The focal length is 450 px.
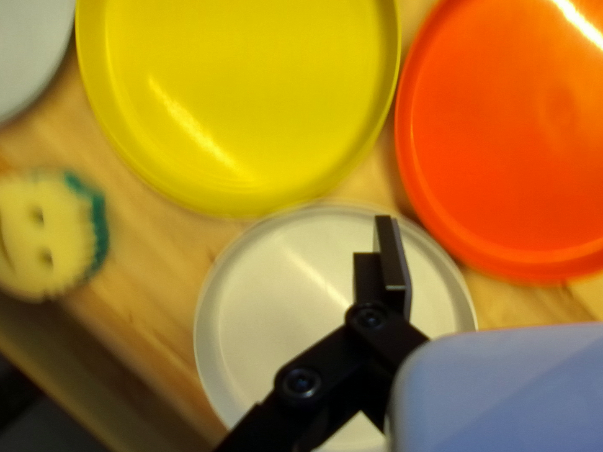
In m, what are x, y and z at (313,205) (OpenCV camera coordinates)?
(0.010, -0.018, 0.386)

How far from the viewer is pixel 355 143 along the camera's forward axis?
36.6 centimetres

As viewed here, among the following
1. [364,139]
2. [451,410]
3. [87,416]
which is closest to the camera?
[451,410]

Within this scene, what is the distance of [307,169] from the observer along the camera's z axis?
0.38m

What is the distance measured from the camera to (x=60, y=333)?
448 millimetres

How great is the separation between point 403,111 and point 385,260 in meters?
0.26

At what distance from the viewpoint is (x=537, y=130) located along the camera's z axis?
351mm

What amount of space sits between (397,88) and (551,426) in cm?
33.1

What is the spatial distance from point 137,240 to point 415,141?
0.26 metres

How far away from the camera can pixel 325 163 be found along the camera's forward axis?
377mm

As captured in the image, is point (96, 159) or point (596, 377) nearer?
point (596, 377)

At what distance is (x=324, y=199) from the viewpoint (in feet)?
1.27

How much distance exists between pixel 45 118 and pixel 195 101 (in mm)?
135

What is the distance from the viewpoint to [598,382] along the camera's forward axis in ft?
0.21

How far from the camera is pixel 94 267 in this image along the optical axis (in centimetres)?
40.9

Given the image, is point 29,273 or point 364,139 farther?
point 29,273

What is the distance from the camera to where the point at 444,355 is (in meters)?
0.07

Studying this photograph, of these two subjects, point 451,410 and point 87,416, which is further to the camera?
point 87,416

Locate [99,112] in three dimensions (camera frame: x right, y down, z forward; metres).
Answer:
(-0.161, -0.091, 0.376)

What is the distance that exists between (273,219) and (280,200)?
0.02m

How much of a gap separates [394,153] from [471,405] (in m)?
0.33

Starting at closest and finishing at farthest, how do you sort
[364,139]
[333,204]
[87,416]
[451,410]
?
[451,410] → [364,139] → [333,204] → [87,416]

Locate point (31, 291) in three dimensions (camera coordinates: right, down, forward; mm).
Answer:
(-227, 56, 397)
